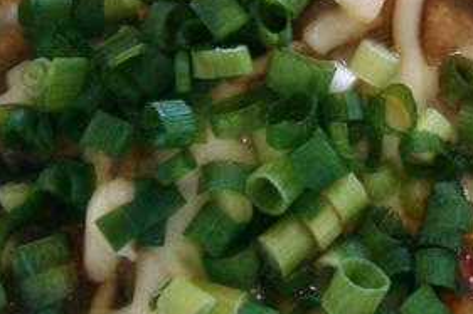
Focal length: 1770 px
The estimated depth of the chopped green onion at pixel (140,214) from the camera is 243 millimetres.
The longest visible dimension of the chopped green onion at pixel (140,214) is 12 millimetres.
